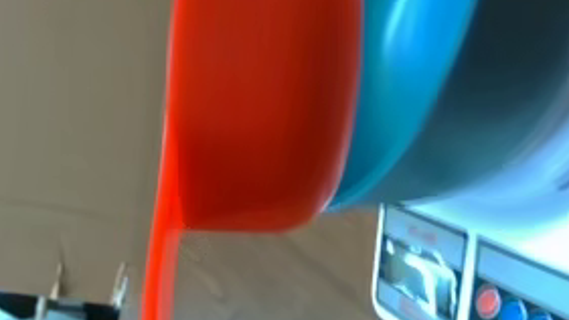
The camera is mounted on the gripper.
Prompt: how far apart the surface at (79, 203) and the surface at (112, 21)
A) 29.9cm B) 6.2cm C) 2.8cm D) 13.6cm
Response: A

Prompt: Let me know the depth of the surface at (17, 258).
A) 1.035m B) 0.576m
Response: A

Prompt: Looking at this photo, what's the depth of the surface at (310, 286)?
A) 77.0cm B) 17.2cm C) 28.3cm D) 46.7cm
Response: D

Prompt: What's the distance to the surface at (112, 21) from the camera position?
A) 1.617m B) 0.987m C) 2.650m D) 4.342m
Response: B

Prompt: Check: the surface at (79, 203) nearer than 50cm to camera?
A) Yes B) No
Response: B

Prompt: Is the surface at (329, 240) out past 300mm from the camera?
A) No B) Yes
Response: B

